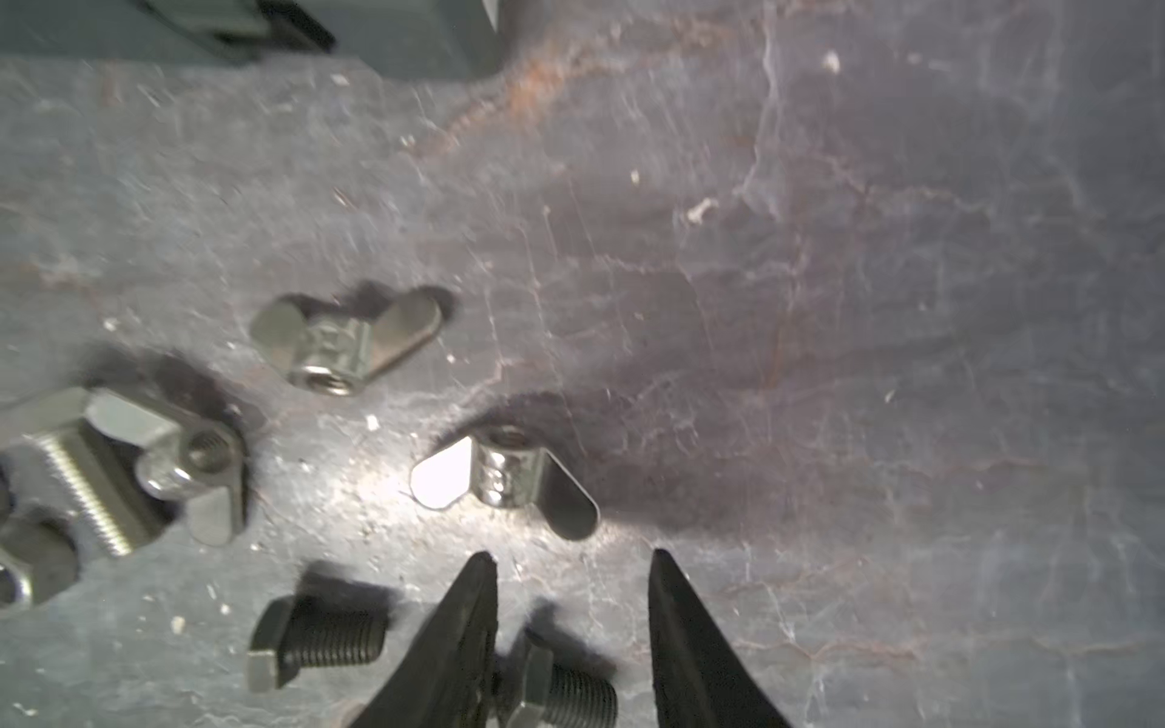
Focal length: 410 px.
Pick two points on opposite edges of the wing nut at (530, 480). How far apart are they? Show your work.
True size: about 5.0 cm
Opposite edges: (424, 457), (590, 494)
Size in pixels = sqrt((590 - 424)^2 + (494 - 457)^2) = 170 px
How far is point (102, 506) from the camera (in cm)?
12.2
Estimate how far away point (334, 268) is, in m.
0.121
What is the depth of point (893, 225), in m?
0.110
